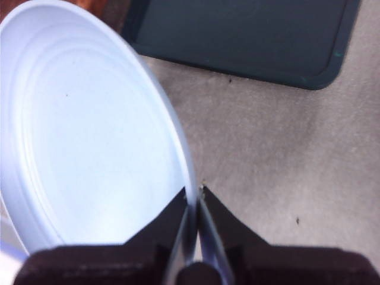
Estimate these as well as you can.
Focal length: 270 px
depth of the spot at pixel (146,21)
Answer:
Maybe 35.4 centimetres.
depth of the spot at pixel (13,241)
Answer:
Maybe 36.8 centimetres.
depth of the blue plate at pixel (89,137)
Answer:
Maybe 17.8 centimetres.
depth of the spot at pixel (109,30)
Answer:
Maybe 11.8 centimetres.
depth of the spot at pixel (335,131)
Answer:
Maybe 27.4 centimetres.
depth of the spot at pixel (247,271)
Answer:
Maybe 5.5 centimetres.
